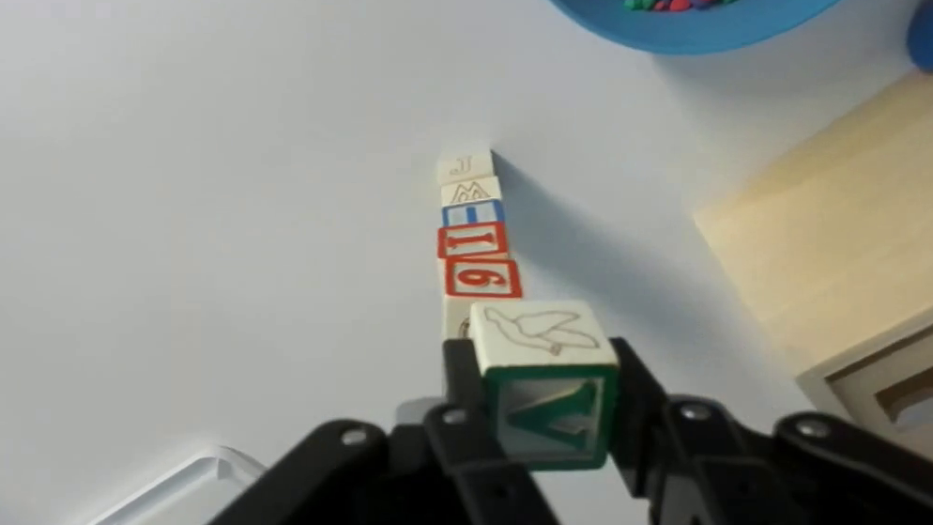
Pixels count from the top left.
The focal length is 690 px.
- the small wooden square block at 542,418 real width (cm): 2.8
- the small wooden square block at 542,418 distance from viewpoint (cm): 15.0
